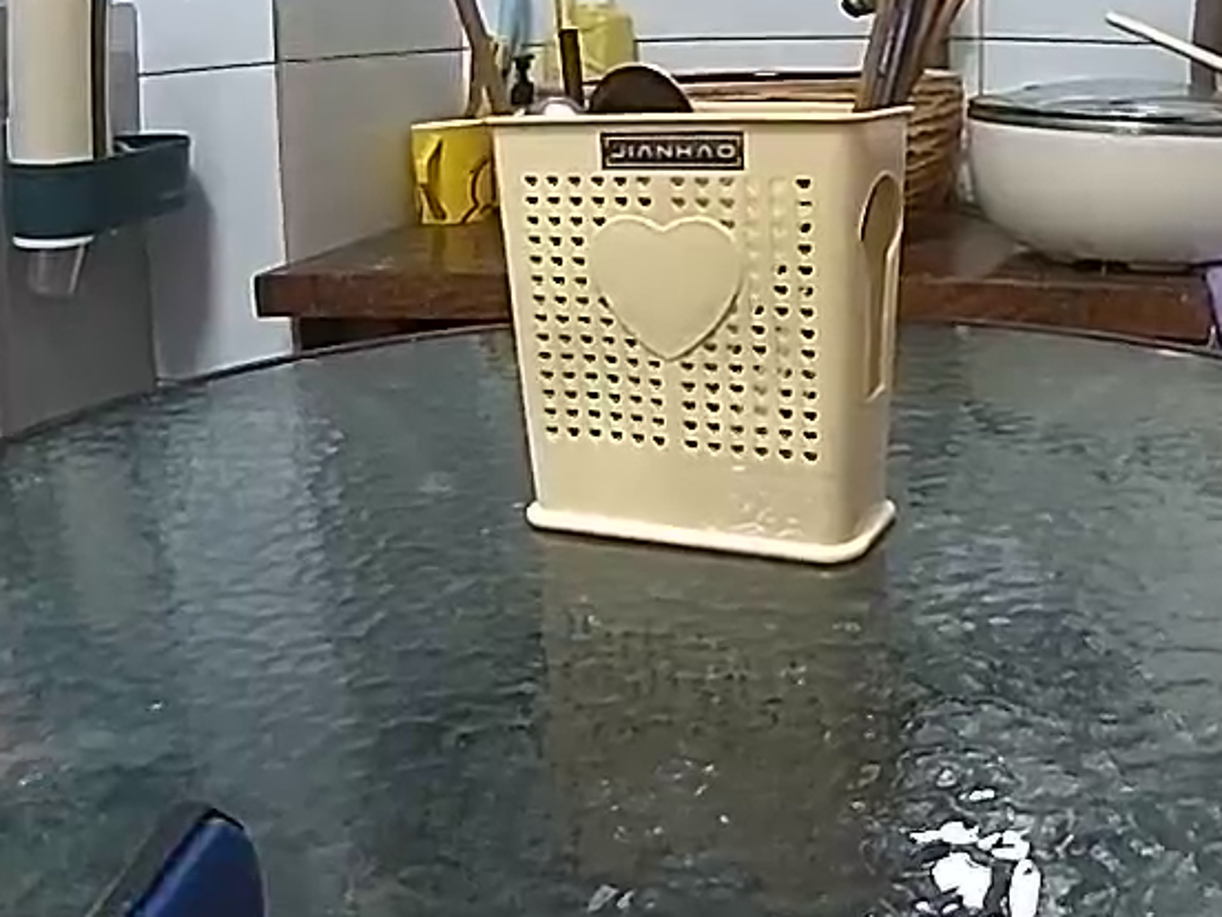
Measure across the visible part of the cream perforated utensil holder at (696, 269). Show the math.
True size ≈ 15.6 cm
Edge pixels: (683, 542), (702, 111)
Size in pixels = √((702 − 683)² + (542 − 111)²) = 431 px
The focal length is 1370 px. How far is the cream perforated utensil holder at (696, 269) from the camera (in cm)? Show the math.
Depth = focal length × true size ÷ size in pixels = 1370 × 15.6 ÷ 431 = 49.6 cm
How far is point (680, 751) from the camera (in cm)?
36.0
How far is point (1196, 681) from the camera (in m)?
0.393
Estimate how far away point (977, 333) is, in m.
0.850
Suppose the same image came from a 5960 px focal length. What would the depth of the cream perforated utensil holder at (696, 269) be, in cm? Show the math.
Depth = focal length × true size ÷ size in pixels = 5960 × 15.6 ÷ 431 = 215.7 cm
